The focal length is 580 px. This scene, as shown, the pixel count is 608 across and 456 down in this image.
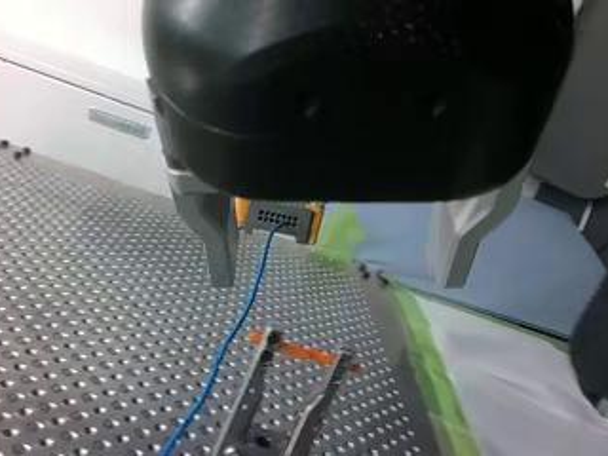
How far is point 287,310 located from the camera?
2.030ft

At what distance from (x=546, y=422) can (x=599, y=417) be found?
170 mm

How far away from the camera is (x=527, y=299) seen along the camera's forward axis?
974mm

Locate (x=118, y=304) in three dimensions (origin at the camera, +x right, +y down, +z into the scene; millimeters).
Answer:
(-161, 67, 499)

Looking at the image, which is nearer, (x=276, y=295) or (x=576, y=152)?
(x=276, y=295)

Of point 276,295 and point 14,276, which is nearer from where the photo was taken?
point 14,276

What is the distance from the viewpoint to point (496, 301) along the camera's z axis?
93.8 centimetres

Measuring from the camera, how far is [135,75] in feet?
4.024

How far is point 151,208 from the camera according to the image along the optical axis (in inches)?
30.05

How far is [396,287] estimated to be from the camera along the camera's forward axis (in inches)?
33.03

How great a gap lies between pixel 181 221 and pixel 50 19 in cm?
69.7

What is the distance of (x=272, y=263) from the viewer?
736 millimetres

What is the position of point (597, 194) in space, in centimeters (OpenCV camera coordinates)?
(64.1, -7.2, 128.1)

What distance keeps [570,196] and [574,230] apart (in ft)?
0.329

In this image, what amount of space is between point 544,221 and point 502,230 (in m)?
0.170

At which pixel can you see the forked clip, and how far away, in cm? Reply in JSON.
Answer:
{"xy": [249, 403], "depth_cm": 19.4}

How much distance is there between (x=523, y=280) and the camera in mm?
1024

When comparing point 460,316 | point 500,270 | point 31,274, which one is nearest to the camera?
point 31,274
